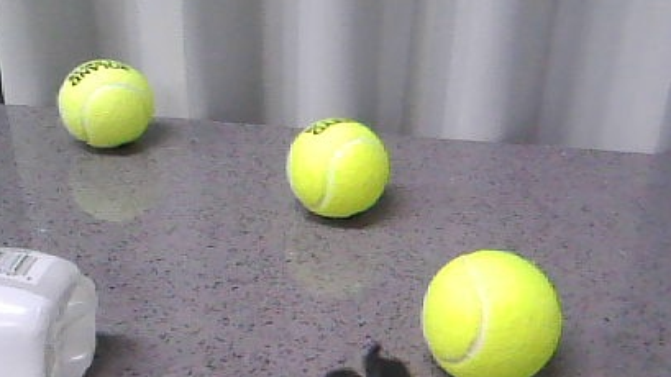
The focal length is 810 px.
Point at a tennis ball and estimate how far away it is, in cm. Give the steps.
Pixel: (491, 304)
Edge pixels: (422, 319), (561, 319)
Span in the image = 561 - 422 = 139 px
Actual span ~ 6.6 cm
Distance = focal length * actual span / span in the image = 810 * 6.6 / 139 = 38.5 cm
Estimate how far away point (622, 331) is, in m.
0.445
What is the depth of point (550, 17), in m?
0.653
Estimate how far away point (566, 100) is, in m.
0.688
